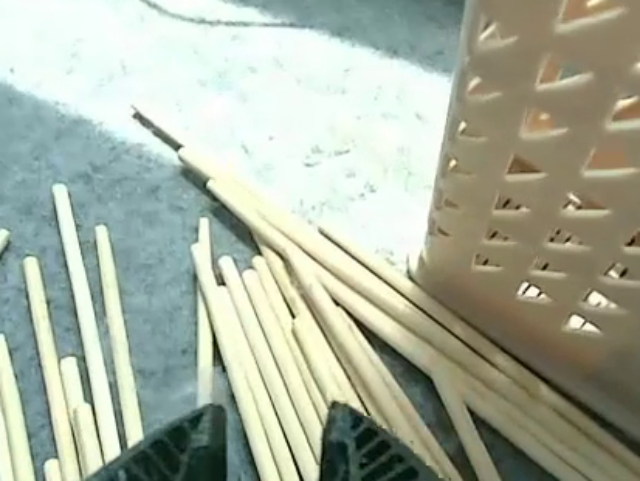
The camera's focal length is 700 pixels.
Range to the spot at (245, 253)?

It's 25.2 cm away.

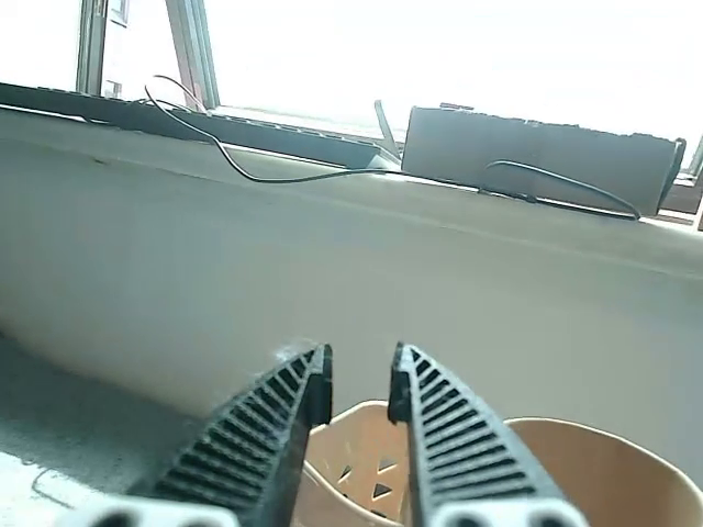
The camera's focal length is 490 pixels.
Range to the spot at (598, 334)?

It's 36.7 cm away.

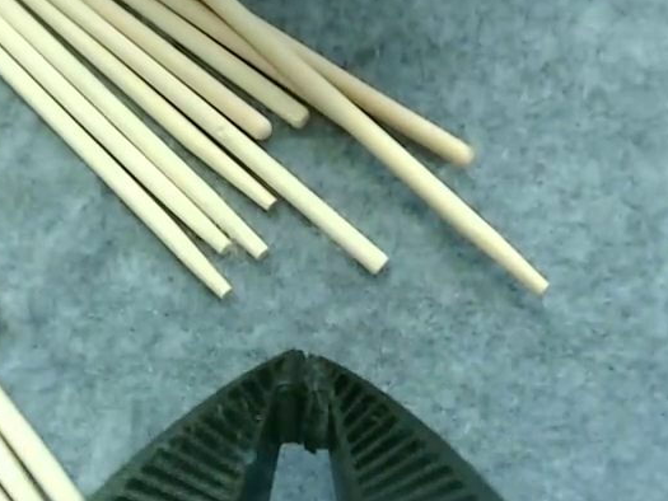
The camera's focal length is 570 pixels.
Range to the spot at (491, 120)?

It's 14.6 cm away.

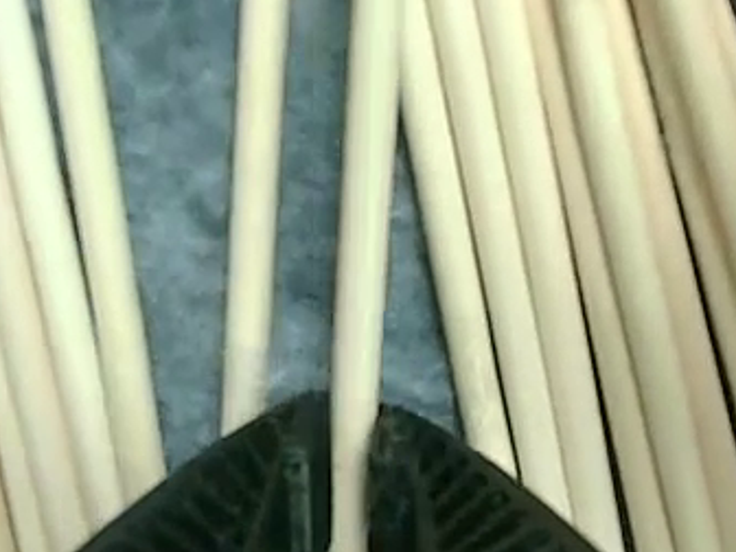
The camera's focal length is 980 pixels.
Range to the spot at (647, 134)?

It's 11.9 cm away.

